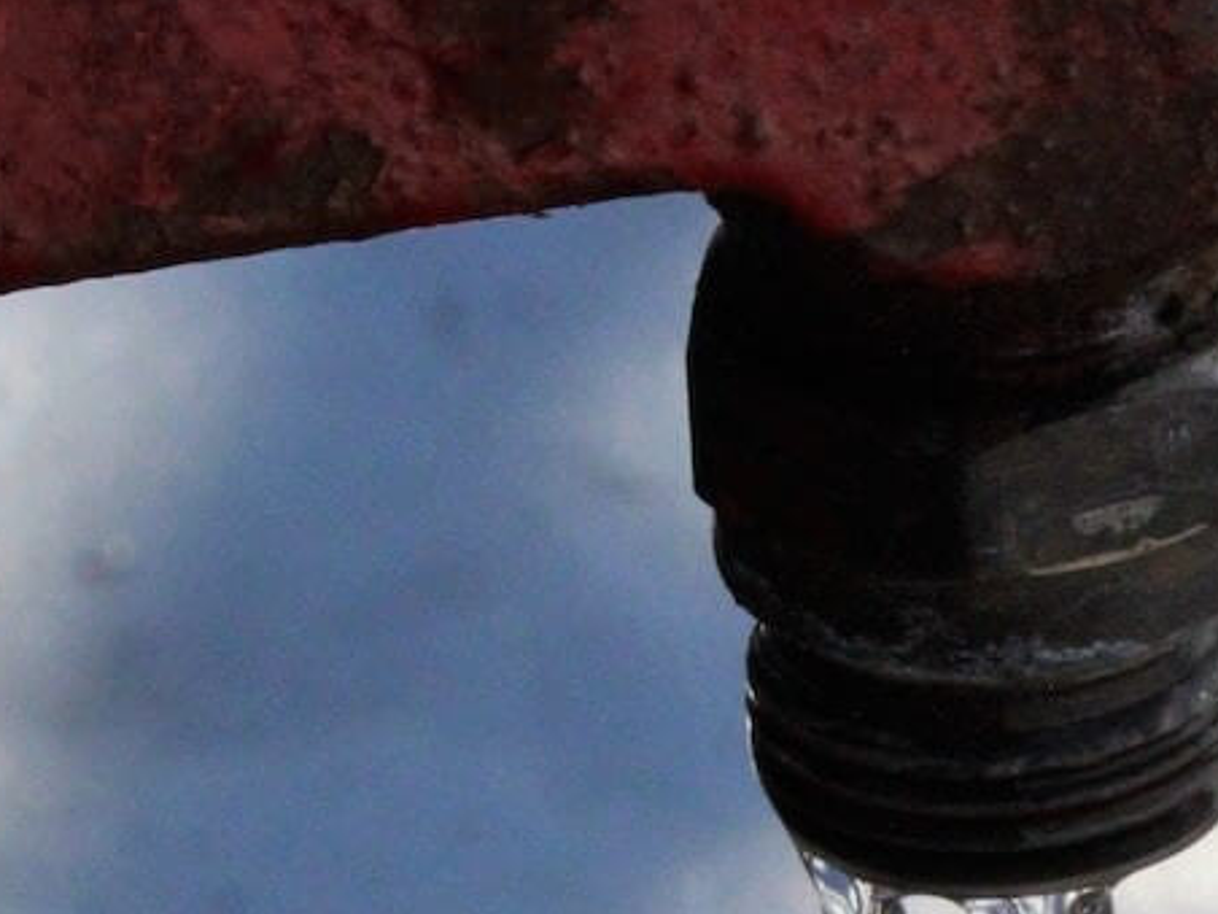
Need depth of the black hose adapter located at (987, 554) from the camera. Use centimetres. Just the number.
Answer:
33.7
